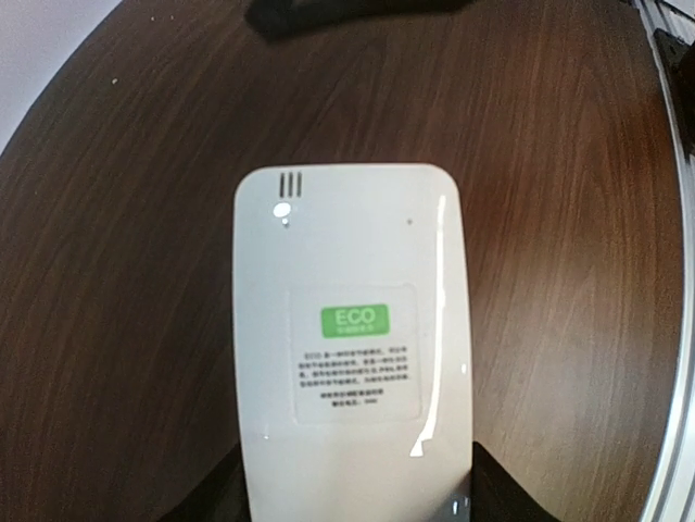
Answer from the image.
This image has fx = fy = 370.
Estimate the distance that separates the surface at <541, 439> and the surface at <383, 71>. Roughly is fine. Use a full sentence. distance from the surface at <541, 439> to the surface at <383, 71> is roughly 28 cm
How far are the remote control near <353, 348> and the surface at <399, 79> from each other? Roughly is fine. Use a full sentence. From the remote control near <353, 348> to the surface at <399, 79> it is 24 cm.
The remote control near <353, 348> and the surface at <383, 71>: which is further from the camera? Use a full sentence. Of the pair the remote control near <353, 348> and the surface at <383, 71>, the one farther out is the surface at <383, 71>.
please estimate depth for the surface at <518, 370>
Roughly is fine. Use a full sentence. In this image, the depth of the surface at <518, 370> is roughly 18 cm.
